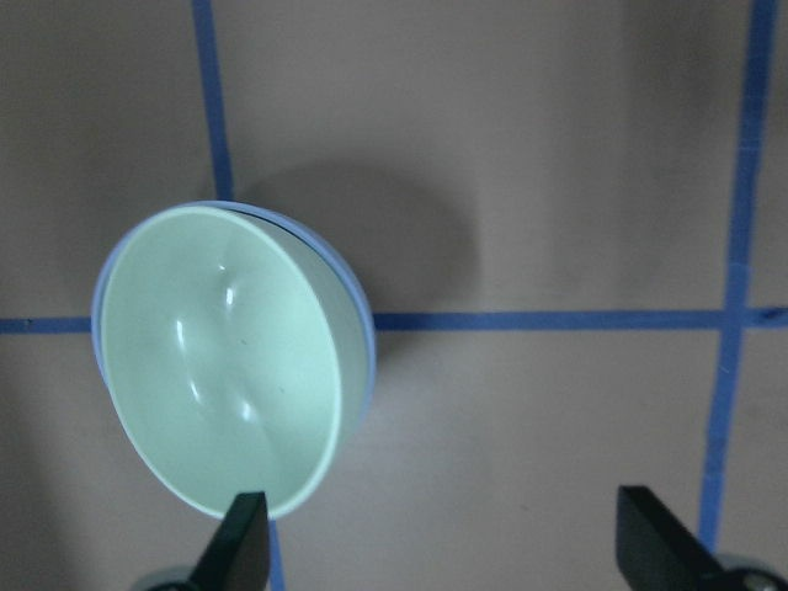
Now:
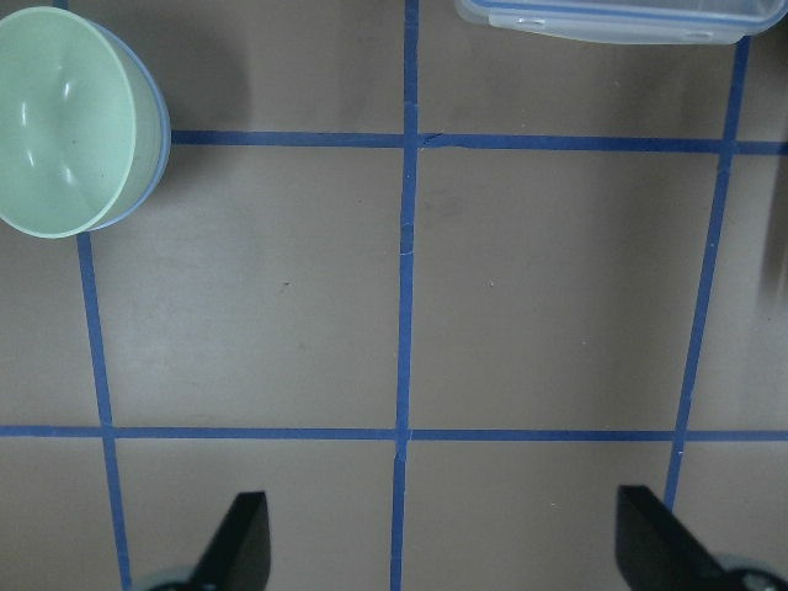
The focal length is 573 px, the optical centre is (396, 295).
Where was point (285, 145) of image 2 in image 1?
[529, 330]
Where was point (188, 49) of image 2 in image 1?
[390, 204]
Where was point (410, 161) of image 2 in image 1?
[730, 349]
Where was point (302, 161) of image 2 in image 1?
[555, 351]
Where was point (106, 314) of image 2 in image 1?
[285, 534]
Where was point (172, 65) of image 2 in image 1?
[367, 227]
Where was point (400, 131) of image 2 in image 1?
[717, 305]
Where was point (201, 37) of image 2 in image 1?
[407, 186]
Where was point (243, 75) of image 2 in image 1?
[468, 236]
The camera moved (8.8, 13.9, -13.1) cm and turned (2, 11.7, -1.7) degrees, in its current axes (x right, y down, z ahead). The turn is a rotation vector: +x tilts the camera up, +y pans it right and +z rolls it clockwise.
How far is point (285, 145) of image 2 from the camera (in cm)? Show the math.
Match in image 1: (529, 330)
Lens distortion: small
With the camera's turn undone = (529, 330) rotated by (-2, -11.7, 1.7) degrees = (409, 351)
Shift in y = 351 - 145 = 206 px
Pixels from centre = 351 - 295 = 56 px
Depth = (focal length * move down - pixels from centre * move ahead) / shift = (573 * 13.9 - 56 * (-13.1)) / 206 = (7964.7 - (-733.6)) / 206 = 8698.3 / 206 = 42.2 cm
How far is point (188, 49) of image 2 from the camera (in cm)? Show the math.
Match in image 1: (390, 204)
Lens distortion: small
With the camera's turn undone = (390, 204) rotated by (-2, -11.7, 1.7) degrees = (274, 221)
Shift in y = 221 - 49 = 172 px
Pixels from centre = 221 - 295 = -74 px
Depth = (focal length * move down - pixels from centre * move ahead) / shift = (573 * 13.9 - (-74) * (-13.1)) / 172 = (7964.7 - 969.4) / 172 = 6995.3 / 172 = 40.7 cm
